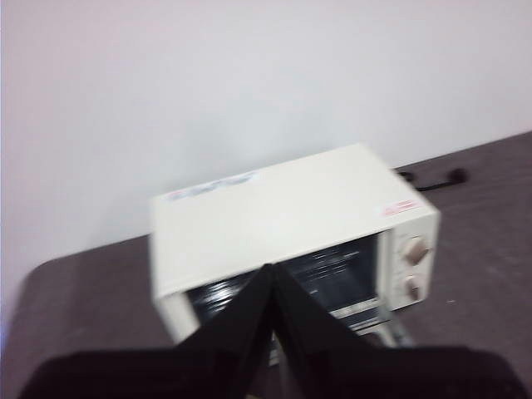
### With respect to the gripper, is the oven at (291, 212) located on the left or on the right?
right

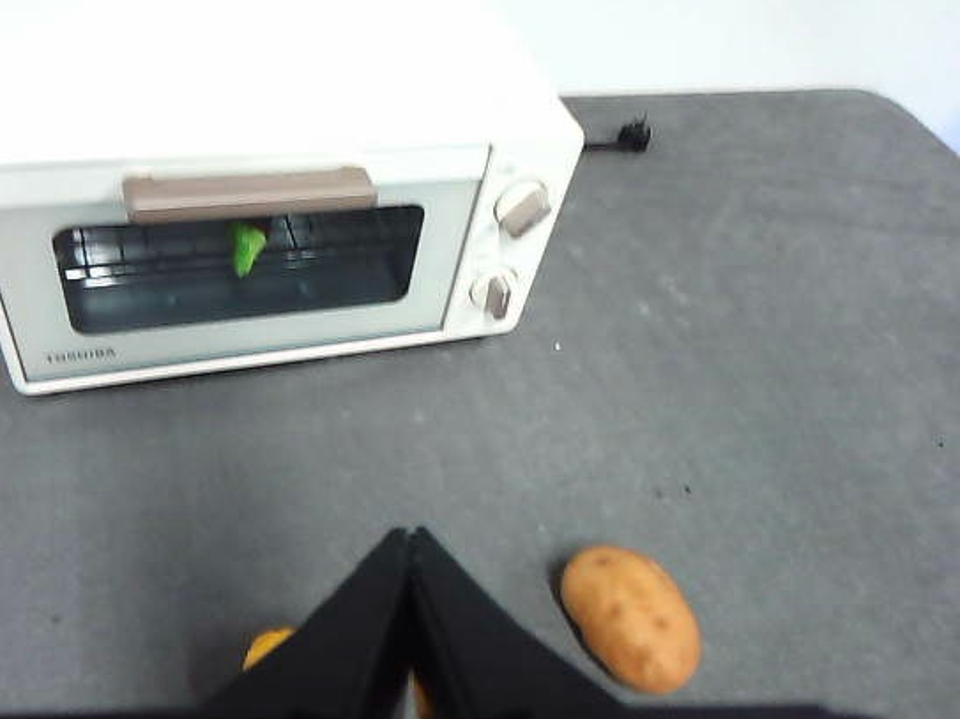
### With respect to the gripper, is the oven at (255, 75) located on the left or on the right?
left

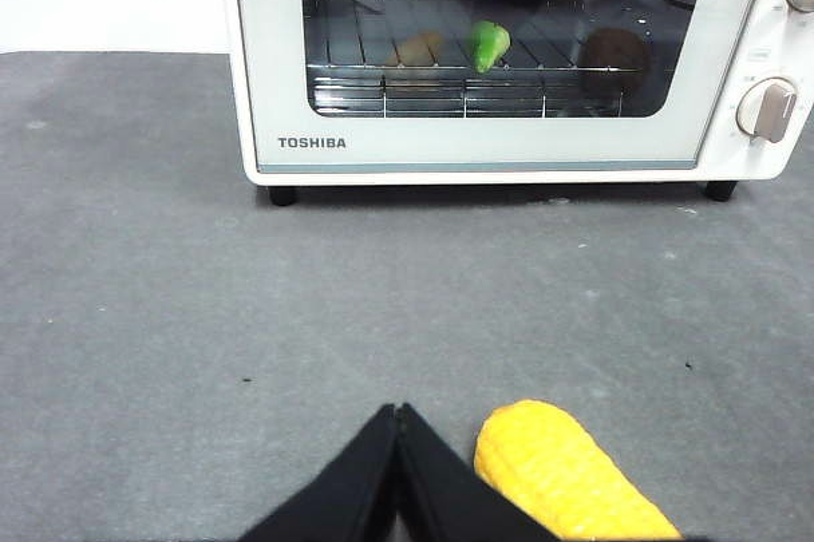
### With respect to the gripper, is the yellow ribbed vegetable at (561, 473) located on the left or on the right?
right

